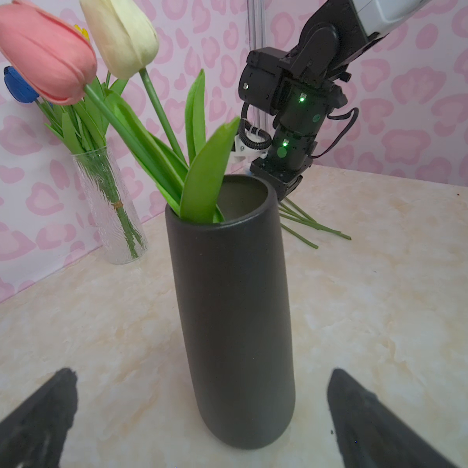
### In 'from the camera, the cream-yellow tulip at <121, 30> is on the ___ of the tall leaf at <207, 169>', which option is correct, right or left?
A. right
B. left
B

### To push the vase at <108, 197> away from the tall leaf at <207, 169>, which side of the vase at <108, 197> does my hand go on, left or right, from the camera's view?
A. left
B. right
B

